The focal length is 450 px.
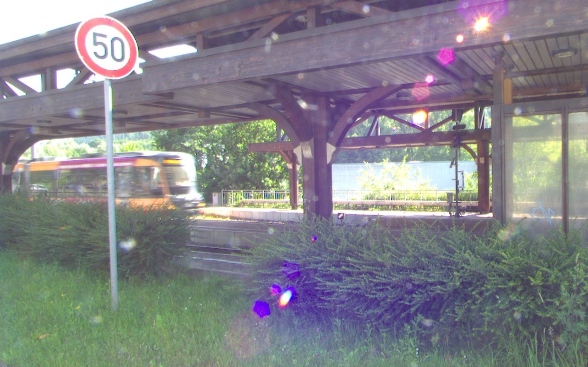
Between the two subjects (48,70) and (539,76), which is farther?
(48,70)

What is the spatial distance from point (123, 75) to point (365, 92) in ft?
11.9

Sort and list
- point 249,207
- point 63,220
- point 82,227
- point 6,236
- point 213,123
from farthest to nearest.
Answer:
point 249,207 > point 213,123 > point 6,236 > point 63,220 > point 82,227

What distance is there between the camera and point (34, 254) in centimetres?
816

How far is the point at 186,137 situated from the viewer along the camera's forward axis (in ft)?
123

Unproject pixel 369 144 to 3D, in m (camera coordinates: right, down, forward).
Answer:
(3.45, -1.70, 19.98)

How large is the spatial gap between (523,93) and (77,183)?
30.3 meters

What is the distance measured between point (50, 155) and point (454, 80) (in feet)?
96.8

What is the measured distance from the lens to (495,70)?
523cm

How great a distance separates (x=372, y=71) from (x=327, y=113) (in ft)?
6.12

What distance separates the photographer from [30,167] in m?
29.9

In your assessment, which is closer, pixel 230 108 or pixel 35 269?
pixel 35 269

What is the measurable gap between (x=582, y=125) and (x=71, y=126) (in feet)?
36.9

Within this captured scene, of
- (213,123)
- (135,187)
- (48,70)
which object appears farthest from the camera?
(135,187)

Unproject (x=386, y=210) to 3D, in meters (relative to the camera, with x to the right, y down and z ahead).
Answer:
(4.78, 1.32, 22.44)

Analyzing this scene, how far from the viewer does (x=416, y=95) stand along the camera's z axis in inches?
279

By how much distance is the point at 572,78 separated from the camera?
18.8 ft

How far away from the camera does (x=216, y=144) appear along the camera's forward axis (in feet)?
120

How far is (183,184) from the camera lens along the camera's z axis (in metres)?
25.0

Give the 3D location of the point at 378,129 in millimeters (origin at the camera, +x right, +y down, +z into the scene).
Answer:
(4087, -2512, 21112)

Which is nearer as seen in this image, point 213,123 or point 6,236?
point 6,236

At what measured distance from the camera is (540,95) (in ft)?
21.3

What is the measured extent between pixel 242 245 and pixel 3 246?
7.53 m
